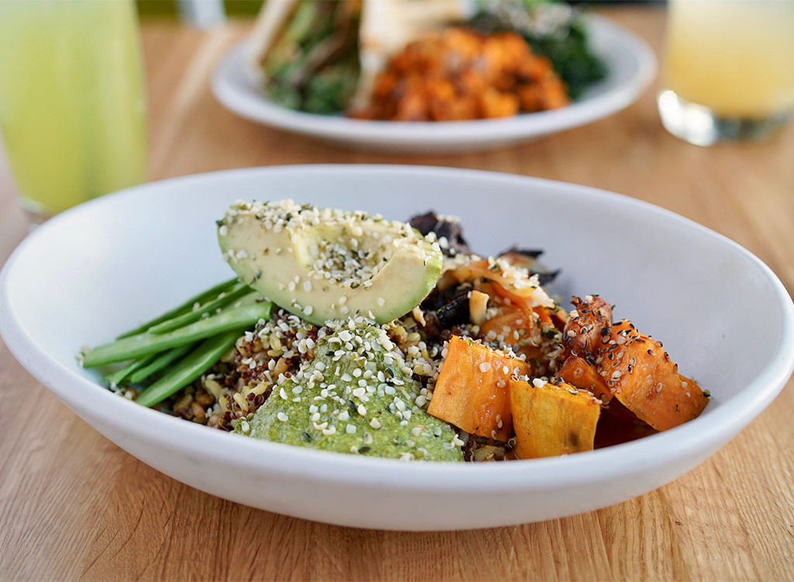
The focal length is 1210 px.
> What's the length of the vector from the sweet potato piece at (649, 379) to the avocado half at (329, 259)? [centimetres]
11.3
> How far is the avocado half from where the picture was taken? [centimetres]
40.9
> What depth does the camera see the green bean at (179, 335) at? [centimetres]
40.7
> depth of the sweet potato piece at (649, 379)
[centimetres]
37.3
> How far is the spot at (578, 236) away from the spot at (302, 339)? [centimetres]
12.8
